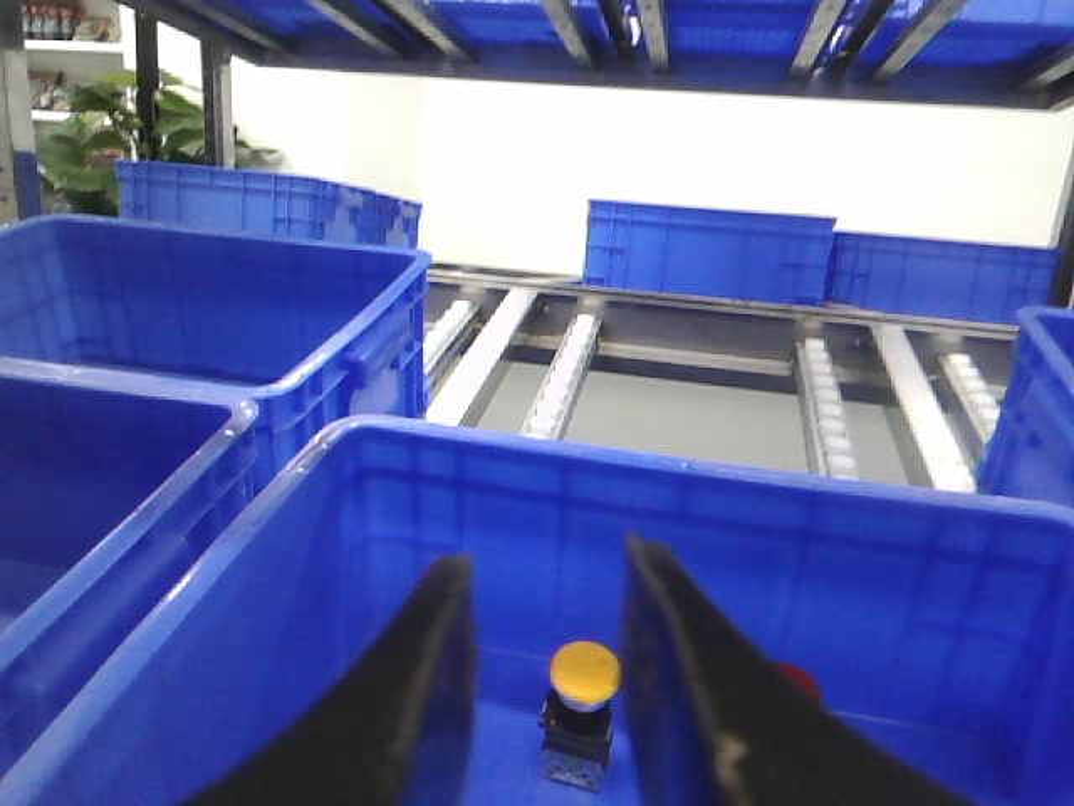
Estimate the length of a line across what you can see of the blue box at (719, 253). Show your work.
Real span ≈ 41.4 cm
Edge pixels: (588, 243), (826, 262)
Span in the image = √((826 − 588)² + (262 − 243)²) = 239 px
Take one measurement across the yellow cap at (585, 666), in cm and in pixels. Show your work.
Real span ≈ 3.4 cm
Edge pixels: (585, 642), (585, 706)
Span in the image = 706 − 642 = 64 px
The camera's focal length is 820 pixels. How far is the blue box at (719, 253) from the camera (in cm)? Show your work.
Distance from the camera = focal length × real span / span in the image = 820 × 41.4 / 239 = 142.0 cm
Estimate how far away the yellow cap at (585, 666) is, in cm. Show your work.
Distance from the camera = focal length × real span / span in the image = 820 × 3.4 / 64 = 43.6 cm
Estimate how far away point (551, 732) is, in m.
0.453
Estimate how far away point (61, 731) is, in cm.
29.7
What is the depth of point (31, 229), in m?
0.843
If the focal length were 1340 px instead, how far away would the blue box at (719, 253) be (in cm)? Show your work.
Distance from the camera = focal length × real span / span in the image = 1340 × 41.4 / 239 = 232.1 cm
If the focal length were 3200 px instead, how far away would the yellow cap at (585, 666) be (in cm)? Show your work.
Distance from the camera = focal length × real span / span in the image = 3200 × 3.4 / 64 = 170.0 cm
